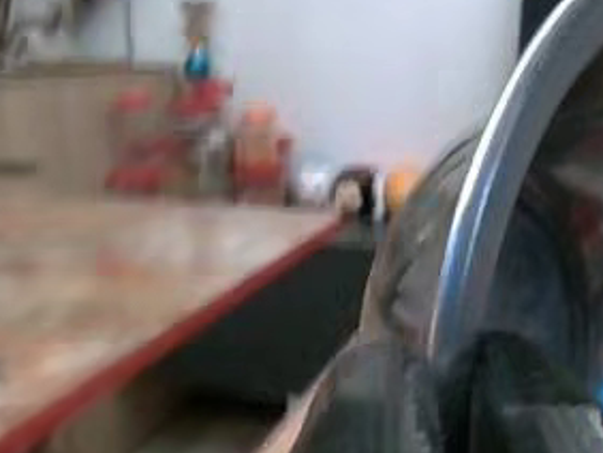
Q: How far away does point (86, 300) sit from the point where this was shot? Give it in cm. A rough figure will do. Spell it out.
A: seventy-seven centimetres
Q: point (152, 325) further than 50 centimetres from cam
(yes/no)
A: yes
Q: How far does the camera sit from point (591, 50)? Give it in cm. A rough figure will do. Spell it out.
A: ten centimetres
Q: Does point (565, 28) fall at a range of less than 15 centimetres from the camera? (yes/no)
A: yes
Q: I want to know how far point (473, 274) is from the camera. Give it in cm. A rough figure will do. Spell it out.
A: nine centimetres
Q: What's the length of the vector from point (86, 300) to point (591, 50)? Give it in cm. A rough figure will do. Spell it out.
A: seventy-one centimetres
